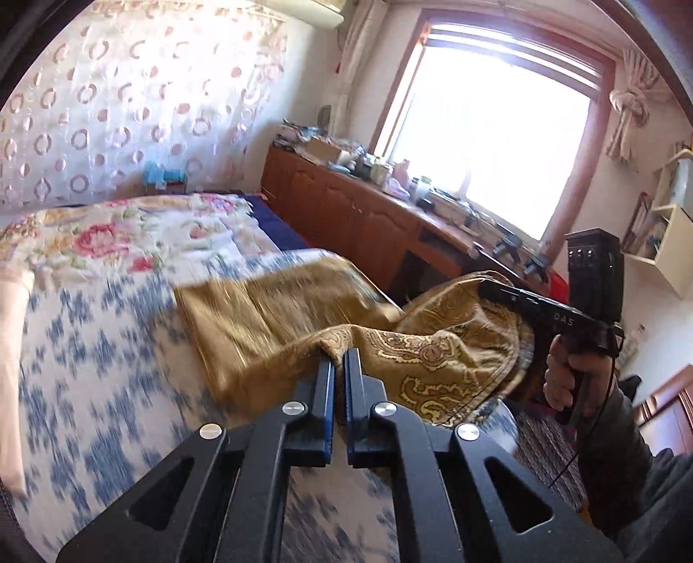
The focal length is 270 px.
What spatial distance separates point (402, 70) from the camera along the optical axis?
1.415 meters

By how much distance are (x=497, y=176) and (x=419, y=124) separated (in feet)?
2.240

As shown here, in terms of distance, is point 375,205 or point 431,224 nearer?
point 431,224

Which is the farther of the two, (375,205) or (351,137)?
(351,137)

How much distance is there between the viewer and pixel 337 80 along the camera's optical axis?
66.63 inches

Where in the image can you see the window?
(490, 139)

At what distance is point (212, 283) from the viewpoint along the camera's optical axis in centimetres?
29.4

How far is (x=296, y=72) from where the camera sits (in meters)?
1.604

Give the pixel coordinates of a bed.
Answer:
(87, 373)

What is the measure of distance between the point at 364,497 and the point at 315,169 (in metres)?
1.788

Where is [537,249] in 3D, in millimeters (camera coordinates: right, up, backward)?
(1154, 248, -1237)

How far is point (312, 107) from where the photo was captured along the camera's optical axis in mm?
1929

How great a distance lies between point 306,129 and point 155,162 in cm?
112.9

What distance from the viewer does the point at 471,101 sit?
1277 mm

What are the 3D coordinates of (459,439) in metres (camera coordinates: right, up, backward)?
(0.034, -0.041, -0.061)

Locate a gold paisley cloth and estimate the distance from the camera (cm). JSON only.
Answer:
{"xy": [277, 312], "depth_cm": 32.3}

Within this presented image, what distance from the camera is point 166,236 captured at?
2.726 feet

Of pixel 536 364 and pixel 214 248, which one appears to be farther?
pixel 214 248

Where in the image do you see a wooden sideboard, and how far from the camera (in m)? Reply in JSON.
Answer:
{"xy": [347, 217], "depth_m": 1.552}

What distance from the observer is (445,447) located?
6.3 centimetres

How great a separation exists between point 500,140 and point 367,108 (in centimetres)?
102.0
